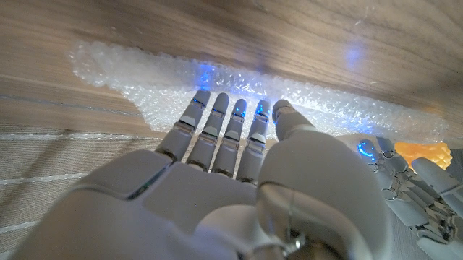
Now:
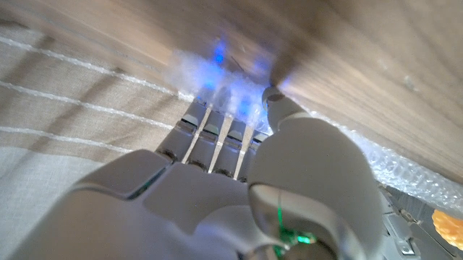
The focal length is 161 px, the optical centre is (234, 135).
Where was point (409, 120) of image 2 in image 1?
[297, 50]
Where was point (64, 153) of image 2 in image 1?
out of view
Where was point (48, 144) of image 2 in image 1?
out of view
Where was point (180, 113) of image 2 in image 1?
hidden
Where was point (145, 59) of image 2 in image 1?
[81, 98]
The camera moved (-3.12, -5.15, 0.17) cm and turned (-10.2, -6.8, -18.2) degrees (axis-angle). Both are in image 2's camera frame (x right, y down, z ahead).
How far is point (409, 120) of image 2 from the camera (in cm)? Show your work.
In image 1: (297, 50)
Lens distortion: small, but non-square pixels can throw off triangulation
Estimated depth ≈ 10.4 cm
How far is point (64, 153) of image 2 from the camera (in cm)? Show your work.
In image 1: out of view, so can't triangulate
Estimated depth ≈ 49.0 cm
